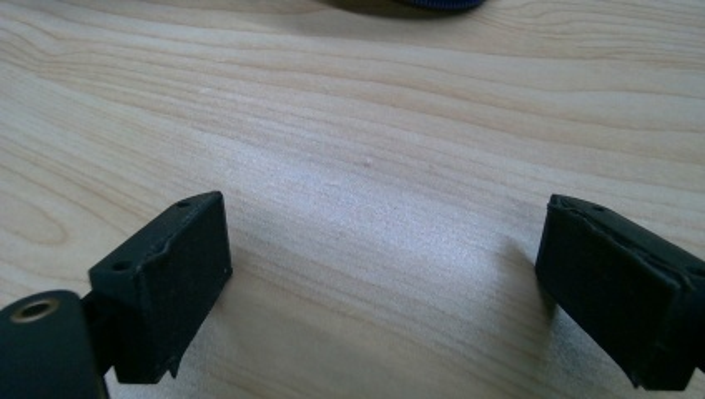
> between the spot at pixel <24, 107> and the spot at pixel <584, 288> which is further from camera
1: the spot at pixel <24, 107>
2: the spot at pixel <584, 288>
1: the spot at pixel <24, 107>
> please estimate depth for the spot at pixel <436, 359>
1: 153 mm
2: 90 mm
2: 90 mm
> The spot at pixel <436, 359> to the spot at pixel <24, 107>, how far?
1: 158 mm
2: 74 mm
3: 338 mm
1: 158 mm
> Could you check which is nearer to the camera, the spot at pixel <103, 62> or the spot at pixel <208, 241>?
1: the spot at pixel <103, 62>
2: the spot at pixel <208, 241>
2: the spot at pixel <208, 241>
> What's the camera depth reading for the spot at pixel <569, 55>?
1: 215 mm
2: 85 mm
3: 54 mm
4: 135 mm
4: 135 mm
